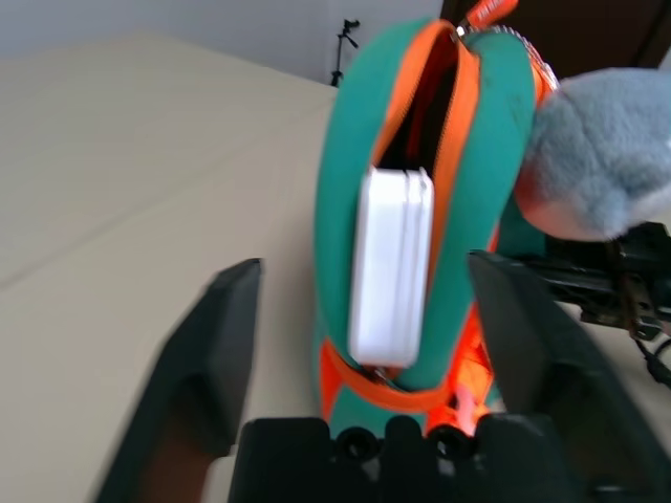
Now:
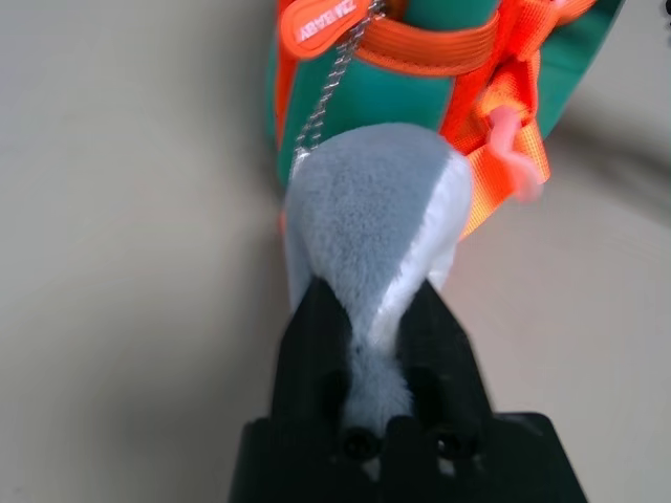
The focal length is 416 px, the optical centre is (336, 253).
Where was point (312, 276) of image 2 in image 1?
out of view
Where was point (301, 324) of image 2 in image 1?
on the gripper
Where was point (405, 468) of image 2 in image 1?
on the gripper
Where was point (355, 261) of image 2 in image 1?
out of view
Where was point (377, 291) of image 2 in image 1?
out of view
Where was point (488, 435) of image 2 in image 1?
on the gripper
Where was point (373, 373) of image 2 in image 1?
out of view
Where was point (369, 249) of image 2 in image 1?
out of view
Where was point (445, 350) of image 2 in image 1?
on the gripper
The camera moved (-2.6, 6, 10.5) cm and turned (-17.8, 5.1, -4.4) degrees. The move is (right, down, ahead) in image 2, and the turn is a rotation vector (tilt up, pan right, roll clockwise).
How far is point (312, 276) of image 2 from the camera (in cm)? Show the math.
Match in image 1: out of view, so can't triangulate
Depth: about 11.0 cm
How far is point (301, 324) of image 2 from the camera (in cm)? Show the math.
Match in image 1: it moves with the camera, so can't triangulate
Depth: about 9.3 cm
